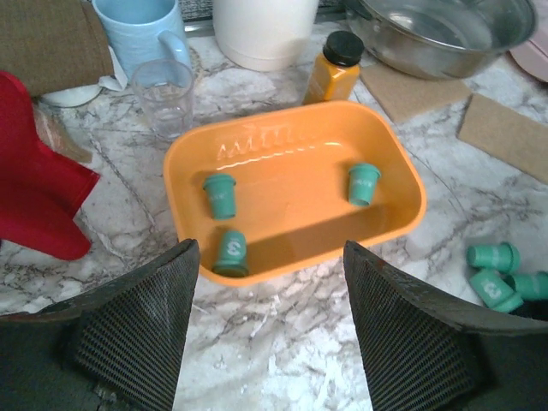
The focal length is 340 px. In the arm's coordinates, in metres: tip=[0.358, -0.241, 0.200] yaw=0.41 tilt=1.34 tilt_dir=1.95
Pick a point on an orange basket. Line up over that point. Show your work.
Orange basket: pixel (289, 157)
Where the gripper would land: (237, 314)
Error right in the picture ≈ 0.052 m
Error up in the picture ≈ 0.180 m
Picture right, in the arm's axes = (cos(yaw), sin(yaw)) = (cos(0.41), sin(0.41)) = (0.917, 0.399)
Picture up, in the arm's axes = (-sin(yaw), cos(yaw)) = (-0.399, 0.917)
Move = error right × picture right + error up × picture up = 0.052 × (0.917, 0.399) + 0.180 × (-0.399, 0.917) = (-0.024, 0.186) m
Goal = tip + move = (0.358, -0.241) + (-0.024, 0.186) = (0.334, -0.055) m
Length of the move = √((-0.024)² + 0.186²) = 0.188 m
Lined up already (within 0.02 m)? 0.188 ≥ 0.02, so no
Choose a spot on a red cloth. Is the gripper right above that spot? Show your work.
Red cloth: pixel (44, 186)
Where the gripper would land: (237, 314)
Error right in the picture ≈ -0.202 m
Error up in the picture ≈ 0.117 m
Picture right, in the arm's axes = (cos(yaw), sin(yaw)) = (cos(0.41), sin(0.41)) = (0.917, 0.399)
Picture up, in the arm's axes = (-sin(yaw), cos(yaw)) = (-0.399, 0.917)
Move = error right × picture right + error up × picture up = -0.202 × (0.917, 0.399) + 0.117 × (-0.399, 0.917) = (-0.232, 0.027) m
Goal = tip + move = (0.358, -0.241) + (-0.232, 0.027) = (0.126, -0.214) m
Length of the move = √((-0.232)² + 0.027²) = 0.234 m
Lined up (within 0.02 m)? 0.234 ≥ 0.02, so no
